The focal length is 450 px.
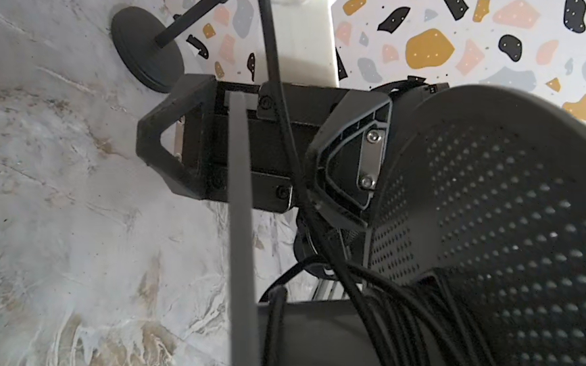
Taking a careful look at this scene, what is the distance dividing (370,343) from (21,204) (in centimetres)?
34.8

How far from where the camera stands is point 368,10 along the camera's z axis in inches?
27.43

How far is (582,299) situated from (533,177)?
0.025 meters

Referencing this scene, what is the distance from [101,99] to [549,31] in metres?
0.602

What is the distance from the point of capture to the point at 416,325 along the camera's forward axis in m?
0.121

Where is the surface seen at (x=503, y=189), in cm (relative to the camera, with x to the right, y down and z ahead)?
(4.9, 0.2, 11.1)

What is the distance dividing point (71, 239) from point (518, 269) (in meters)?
0.382

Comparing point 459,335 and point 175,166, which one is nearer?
point 459,335

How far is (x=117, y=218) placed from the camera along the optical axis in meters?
0.447

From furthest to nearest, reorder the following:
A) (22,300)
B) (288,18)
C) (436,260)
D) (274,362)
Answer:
(22,300), (288,18), (436,260), (274,362)

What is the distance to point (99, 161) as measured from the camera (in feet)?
1.490

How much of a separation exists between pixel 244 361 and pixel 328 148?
0.422ft

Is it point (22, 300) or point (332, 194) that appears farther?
point (22, 300)

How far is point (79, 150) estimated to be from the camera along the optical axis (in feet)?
1.429

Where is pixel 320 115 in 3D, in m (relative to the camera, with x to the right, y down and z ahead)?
(0.014, -0.034, 0.246)

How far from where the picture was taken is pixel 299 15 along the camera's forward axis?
241 millimetres

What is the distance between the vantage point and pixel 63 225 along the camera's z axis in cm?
39.0

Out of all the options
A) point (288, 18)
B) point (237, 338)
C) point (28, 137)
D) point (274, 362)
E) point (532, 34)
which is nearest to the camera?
point (237, 338)

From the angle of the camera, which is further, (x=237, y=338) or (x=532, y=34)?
(x=532, y=34)

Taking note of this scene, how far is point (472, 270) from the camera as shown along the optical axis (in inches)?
4.90

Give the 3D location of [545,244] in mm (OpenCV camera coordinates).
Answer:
(51, 12, 98)

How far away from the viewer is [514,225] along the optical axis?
0.353 feet

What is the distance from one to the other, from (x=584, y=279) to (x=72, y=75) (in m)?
0.492
